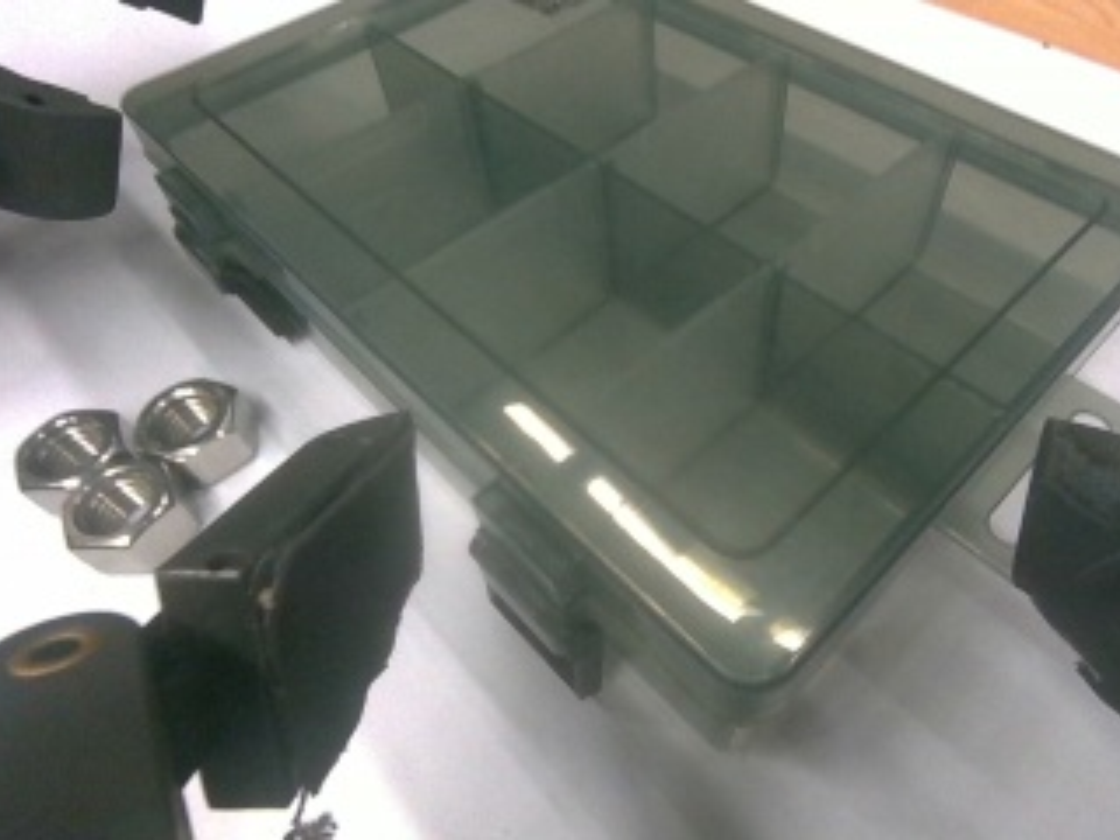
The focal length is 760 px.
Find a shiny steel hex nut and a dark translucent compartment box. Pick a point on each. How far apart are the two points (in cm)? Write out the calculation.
Shiny steel hex nut: pixel (197, 428), depth ~ 16.5 cm
Dark translucent compartment box: pixel (719, 271), depth ~ 15.7 cm
Gap across the image ~ 11.7 cm
Depth gap = 16.5 - 15.7 = 0.8 cm
Straight-line distance = sqrt(gap across the image**2 + depth gap**2) = sqrt(11.7**2 + 0.8**2) = 11.7 cm
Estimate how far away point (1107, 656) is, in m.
0.070
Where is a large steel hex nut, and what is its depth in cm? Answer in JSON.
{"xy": [75, 446], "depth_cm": 16.0}
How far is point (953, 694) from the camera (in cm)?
13.5
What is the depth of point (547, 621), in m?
0.120
